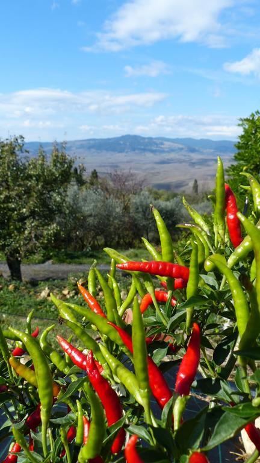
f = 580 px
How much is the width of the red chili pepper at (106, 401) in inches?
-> 0.4 inches
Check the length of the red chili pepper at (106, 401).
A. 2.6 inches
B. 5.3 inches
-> A
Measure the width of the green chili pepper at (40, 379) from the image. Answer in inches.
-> 0.4 inches
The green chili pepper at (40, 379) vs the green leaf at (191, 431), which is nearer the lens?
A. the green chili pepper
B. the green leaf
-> B
